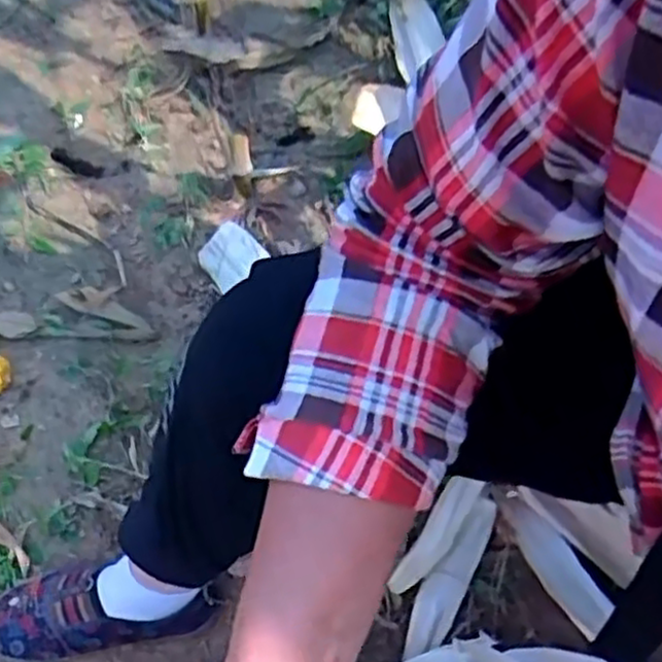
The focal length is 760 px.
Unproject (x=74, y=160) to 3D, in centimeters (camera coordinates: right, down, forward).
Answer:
(-40.1, -26.4, 116.8)

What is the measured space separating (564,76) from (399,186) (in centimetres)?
8.6

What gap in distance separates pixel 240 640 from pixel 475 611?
0.520m

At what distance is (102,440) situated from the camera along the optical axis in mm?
842

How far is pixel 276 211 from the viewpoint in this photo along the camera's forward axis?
108.4 centimetres

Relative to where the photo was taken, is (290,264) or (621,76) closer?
(621,76)

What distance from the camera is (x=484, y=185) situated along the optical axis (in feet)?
0.995

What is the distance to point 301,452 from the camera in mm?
327

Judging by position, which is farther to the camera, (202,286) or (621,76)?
(202,286)

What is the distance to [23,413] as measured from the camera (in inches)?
34.28

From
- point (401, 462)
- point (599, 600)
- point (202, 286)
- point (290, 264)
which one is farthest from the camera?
point (202, 286)

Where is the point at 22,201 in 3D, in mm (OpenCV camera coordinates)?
(-453, -189, 1081)

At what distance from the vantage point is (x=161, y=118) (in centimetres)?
120.6

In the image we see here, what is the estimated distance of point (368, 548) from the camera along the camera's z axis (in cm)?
31.2

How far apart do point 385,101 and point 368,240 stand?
26.60 inches

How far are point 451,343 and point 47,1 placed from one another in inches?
57.47

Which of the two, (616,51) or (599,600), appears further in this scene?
(599,600)

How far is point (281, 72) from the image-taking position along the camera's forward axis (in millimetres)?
1221

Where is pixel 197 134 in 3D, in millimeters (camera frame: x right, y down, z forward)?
(-213, -302, 1201)

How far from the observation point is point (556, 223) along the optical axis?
311 millimetres

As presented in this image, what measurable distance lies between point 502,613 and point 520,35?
1.993 ft

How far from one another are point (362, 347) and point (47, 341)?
27.84 inches

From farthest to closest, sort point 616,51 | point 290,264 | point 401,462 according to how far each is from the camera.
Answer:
point 290,264
point 401,462
point 616,51
